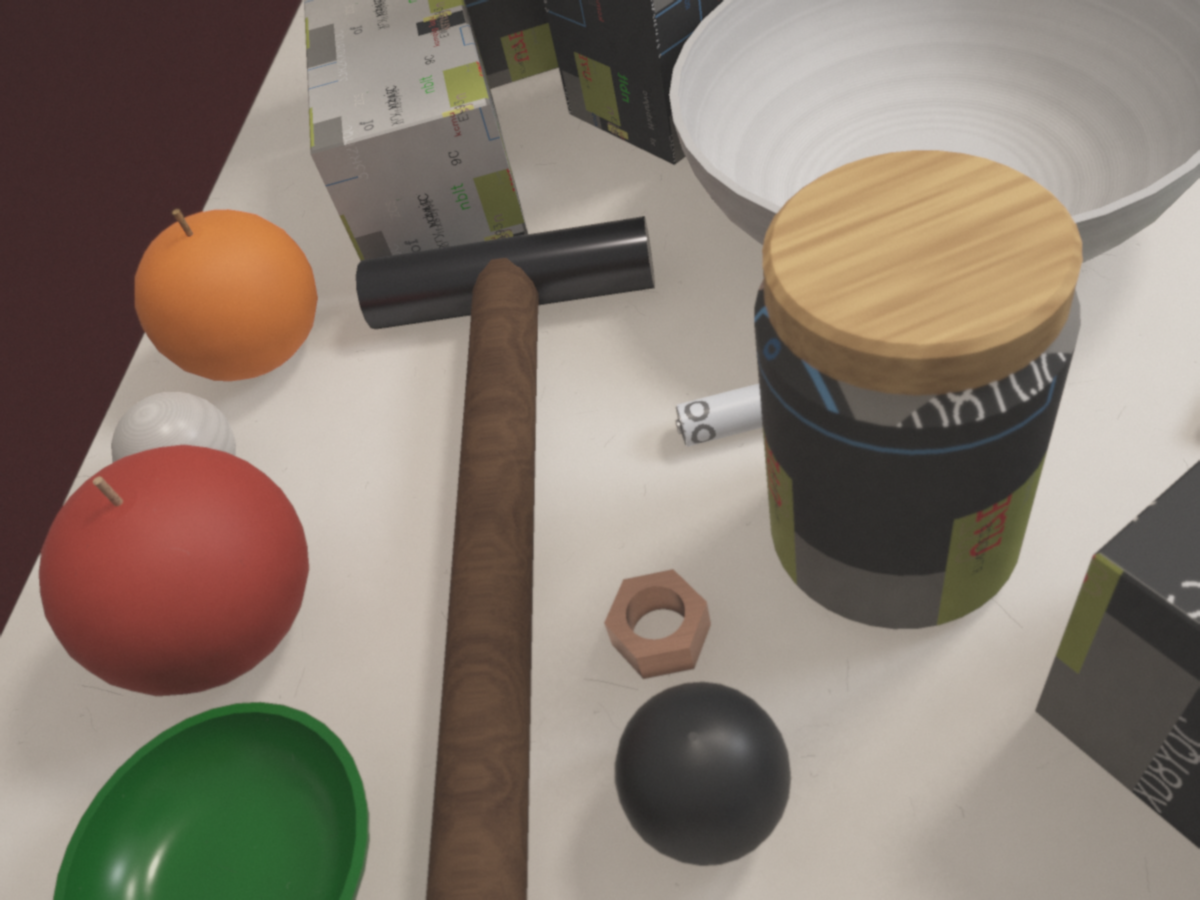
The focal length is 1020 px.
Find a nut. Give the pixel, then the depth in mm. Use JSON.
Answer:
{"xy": [649, 600], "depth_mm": 299}

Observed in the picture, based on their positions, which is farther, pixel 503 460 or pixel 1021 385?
pixel 503 460

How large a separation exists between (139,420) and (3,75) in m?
2.245

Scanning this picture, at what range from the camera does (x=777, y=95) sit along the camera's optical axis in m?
0.416

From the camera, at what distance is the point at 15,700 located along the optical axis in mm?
324

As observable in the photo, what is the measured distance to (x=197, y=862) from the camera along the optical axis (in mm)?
276

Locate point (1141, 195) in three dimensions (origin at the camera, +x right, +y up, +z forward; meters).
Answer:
(0.155, 0.073, 0.292)

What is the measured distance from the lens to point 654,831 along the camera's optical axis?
0.235 meters

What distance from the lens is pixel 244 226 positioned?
0.366 meters

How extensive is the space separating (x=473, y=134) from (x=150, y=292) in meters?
0.127

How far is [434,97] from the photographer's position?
14.62 inches

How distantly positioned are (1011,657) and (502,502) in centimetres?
14.9

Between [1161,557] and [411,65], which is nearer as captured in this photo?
[1161,557]

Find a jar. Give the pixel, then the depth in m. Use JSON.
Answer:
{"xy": [912, 379], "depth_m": 0.206}

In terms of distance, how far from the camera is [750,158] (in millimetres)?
401

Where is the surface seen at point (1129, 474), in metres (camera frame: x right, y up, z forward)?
(0.157, -0.007, 0.304)

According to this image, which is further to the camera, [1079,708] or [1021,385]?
[1079,708]

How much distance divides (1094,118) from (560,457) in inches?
9.41

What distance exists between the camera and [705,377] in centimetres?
35.7
